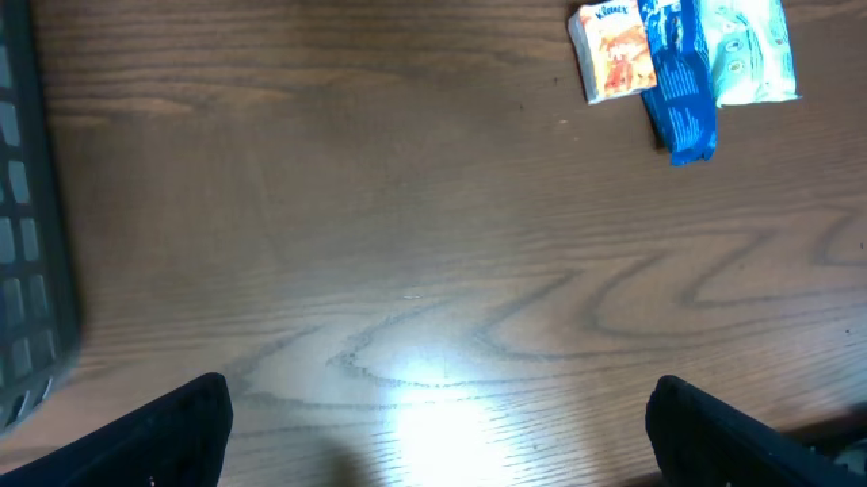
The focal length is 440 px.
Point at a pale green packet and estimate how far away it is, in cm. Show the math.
Pixel: (751, 60)
Endpoints: (708, 57), (788, 42)
Span in the image = √((788 − 708)² + (57 − 42)²) = 81 px
Real span ≈ 7.0 cm
Distance from the camera = focal length × real span / span in the image = 440 × 7.0 / 81 = 38.0 cm
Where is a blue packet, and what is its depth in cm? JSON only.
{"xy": [679, 102], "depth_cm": 36.4}
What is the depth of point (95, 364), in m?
0.33
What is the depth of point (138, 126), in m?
0.32
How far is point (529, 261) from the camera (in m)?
0.38
